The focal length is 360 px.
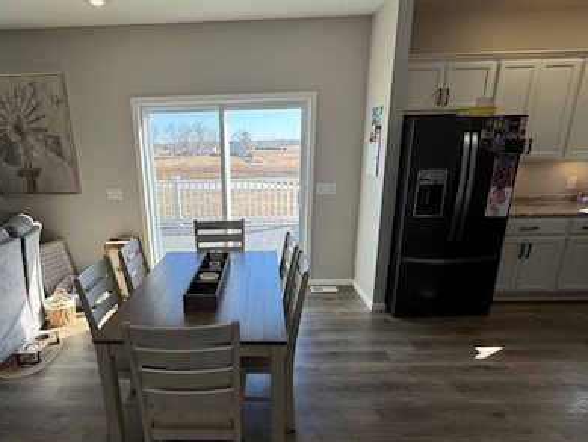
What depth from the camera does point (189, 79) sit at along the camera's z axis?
12.3 ft

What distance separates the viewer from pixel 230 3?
3252mm

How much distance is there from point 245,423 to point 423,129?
2610mm

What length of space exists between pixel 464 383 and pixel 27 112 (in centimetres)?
461

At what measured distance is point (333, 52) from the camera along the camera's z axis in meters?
3.87

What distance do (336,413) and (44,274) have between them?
10.2ft

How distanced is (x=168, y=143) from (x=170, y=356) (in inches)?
121

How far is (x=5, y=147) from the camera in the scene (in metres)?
3.56

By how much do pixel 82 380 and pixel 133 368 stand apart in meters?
1.41

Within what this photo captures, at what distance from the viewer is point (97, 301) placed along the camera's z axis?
6.03 feet

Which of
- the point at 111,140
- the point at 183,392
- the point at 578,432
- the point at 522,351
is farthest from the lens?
the point at 111,140

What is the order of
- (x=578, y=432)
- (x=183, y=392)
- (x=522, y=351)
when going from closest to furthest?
(x=183, y=392), (x=578, y=432), (x=522, y=351)

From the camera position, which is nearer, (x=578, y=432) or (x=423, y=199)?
(x=578, y=432)

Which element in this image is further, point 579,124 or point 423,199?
point 579,124

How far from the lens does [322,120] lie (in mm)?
3964

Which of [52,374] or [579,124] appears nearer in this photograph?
[52,374]

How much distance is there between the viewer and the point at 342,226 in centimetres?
420

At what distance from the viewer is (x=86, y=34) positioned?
354 centimetres

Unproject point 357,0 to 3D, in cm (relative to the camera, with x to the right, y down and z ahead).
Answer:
(47, -181, 343)

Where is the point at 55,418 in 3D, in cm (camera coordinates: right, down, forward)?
(-148, 122, 191)

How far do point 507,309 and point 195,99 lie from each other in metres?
3.68

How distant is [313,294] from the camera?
398 centimetres

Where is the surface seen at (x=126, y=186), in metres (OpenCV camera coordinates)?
(-1.88, -0.36, 3.83)
